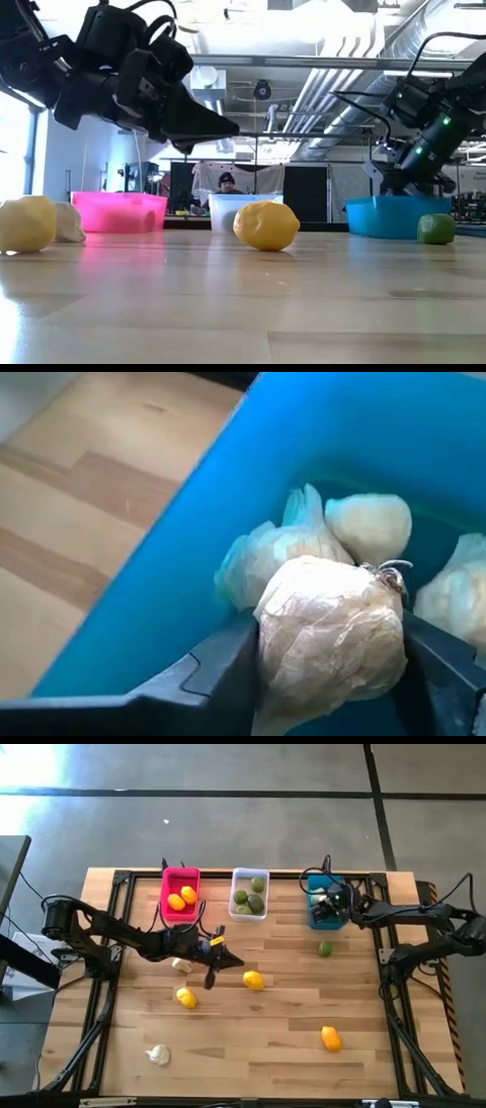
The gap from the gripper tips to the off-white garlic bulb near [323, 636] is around 0.9 inches.
